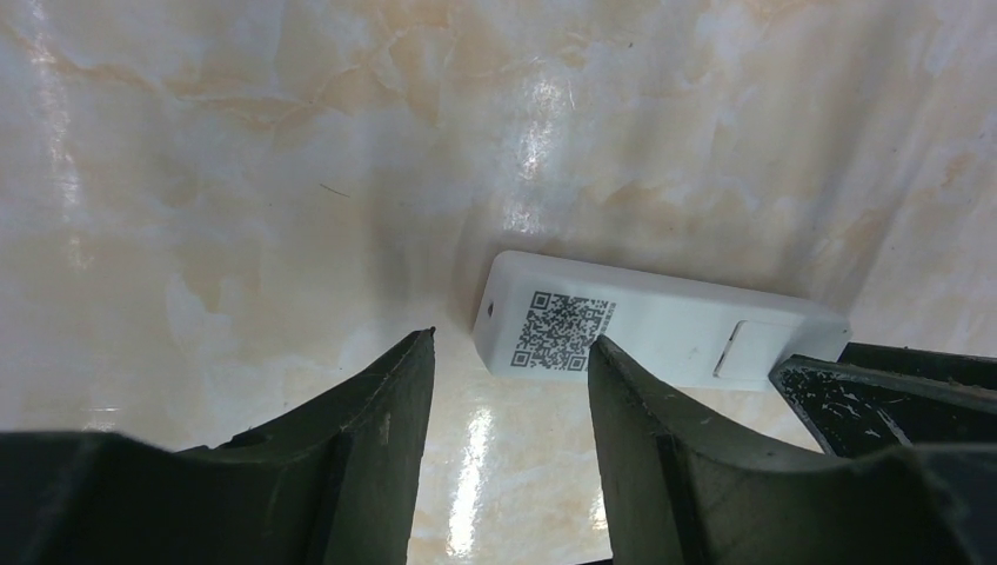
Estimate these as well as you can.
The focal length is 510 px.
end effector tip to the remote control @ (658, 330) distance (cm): 5.3
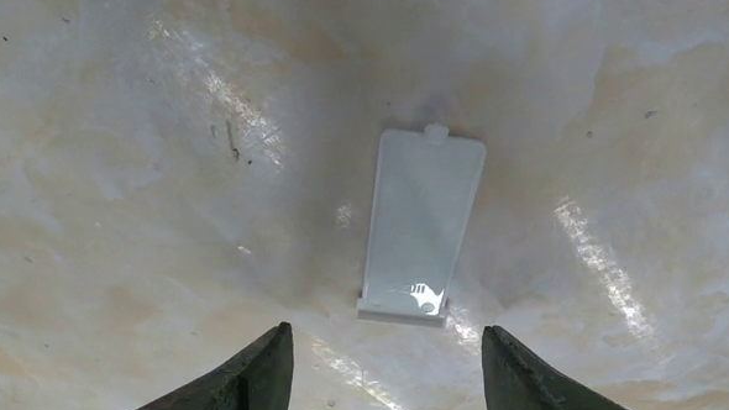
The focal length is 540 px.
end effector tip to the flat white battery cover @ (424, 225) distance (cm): 3.3
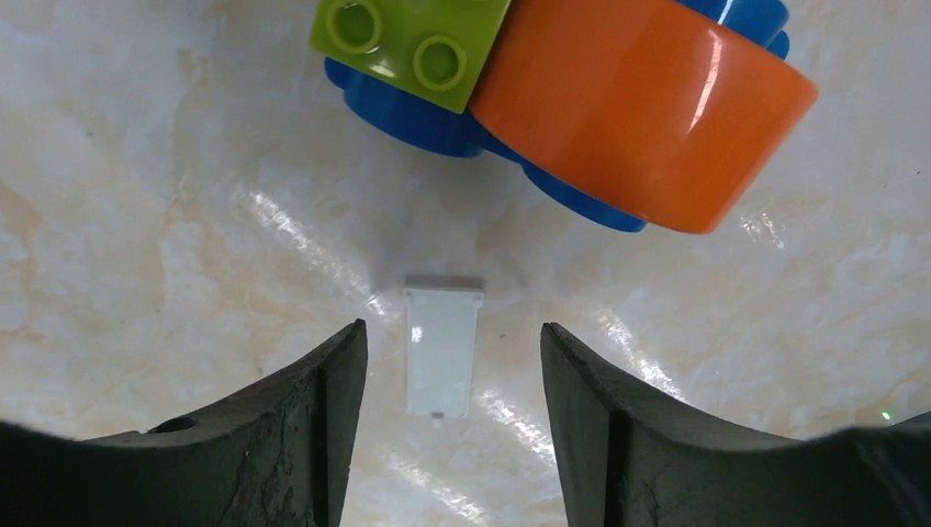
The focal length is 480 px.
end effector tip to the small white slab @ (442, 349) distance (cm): 2.7
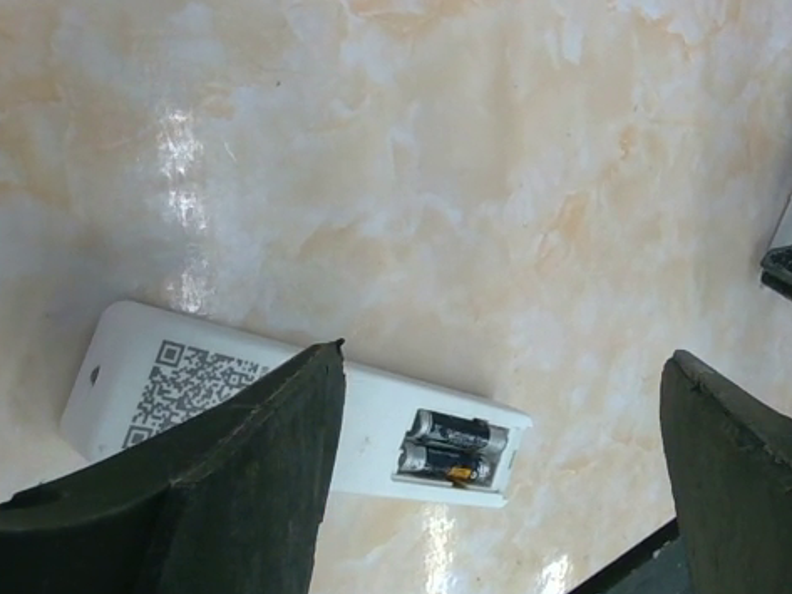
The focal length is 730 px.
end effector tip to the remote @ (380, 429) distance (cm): 7.5
